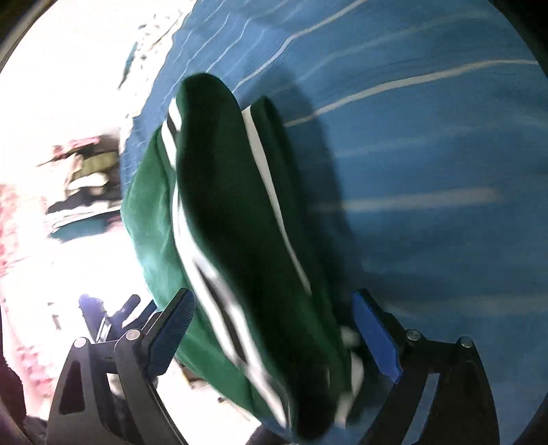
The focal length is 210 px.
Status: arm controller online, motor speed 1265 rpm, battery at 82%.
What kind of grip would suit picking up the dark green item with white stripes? Pinch a fold of the fabric.
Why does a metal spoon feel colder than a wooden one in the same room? Metal conducts heat away from your hand faster than wood does.
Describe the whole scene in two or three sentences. A crumpled dark green piece of fabric with white stripes lies on a blue striped cloth. Two dark gripper fingers reach in from the bottom edge of the view. In the blurry background on the left, there is a stack of folded fabrics in various colours.
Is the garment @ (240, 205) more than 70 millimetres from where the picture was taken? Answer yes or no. Yes.
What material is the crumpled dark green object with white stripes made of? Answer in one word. Fabric
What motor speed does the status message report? The reported motor speed is 1265 rpm.
